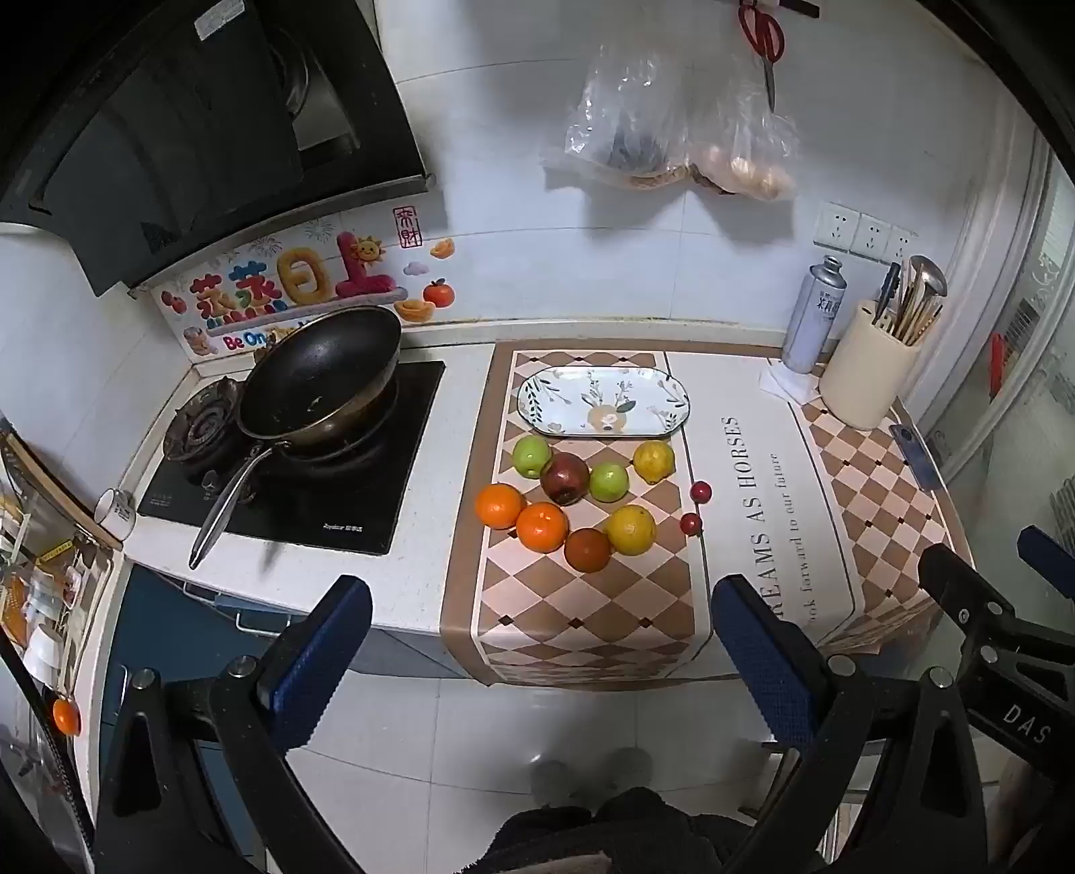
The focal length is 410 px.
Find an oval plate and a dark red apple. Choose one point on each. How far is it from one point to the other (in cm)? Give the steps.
Oval plate: pixel (562, 402), depth: about 68.0 cm
Dark red apple: pixel (565, 477), depth: about 52.9 cm
Offset across the image: about 11.7 cm
Depth offset = 68.0 - 52.9 = 15.1 cm
Straight-line distance = sqrt(offset across the image^2 + depth offset^2) = sqrt(11.7^2 + 15.1^2) = 19.1 cm
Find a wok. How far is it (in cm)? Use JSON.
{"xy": [311, 392], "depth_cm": 66.3}
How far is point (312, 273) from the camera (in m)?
0.68
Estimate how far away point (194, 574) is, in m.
0.51
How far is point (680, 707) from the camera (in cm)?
101.2
